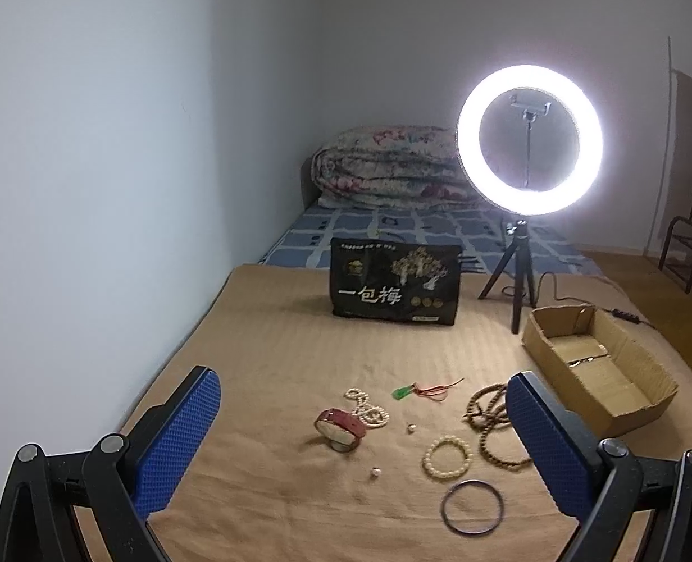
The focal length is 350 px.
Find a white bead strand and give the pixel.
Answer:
[366,410]

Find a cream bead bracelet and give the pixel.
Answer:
[447,457]

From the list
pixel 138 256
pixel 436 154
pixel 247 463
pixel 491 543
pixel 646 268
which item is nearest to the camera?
pixel 491 543

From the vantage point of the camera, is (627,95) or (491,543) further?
(627,95)

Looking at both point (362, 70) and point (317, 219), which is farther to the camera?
point (362, 70)

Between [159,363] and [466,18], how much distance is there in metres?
1.872

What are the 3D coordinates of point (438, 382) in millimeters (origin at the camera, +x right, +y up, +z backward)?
(135, -150, -481)

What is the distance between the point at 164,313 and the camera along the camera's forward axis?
533 millimetres

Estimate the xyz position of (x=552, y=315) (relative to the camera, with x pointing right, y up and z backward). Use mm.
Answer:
(363, -63, -530)

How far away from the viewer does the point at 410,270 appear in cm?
60.0

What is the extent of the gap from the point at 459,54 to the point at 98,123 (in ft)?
5.397

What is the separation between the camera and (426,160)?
124.3 centimetres

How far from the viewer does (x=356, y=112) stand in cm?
156.7

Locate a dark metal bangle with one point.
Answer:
(472,507)

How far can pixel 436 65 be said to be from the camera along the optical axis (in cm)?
142.0

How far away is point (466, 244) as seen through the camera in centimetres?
101.9

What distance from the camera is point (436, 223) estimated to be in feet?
3.920

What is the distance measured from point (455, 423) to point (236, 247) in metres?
0.628

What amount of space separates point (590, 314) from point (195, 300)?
2.494 feet

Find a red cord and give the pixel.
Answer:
(416, 391)

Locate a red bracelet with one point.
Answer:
(341, 426)

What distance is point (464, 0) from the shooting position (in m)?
1.230
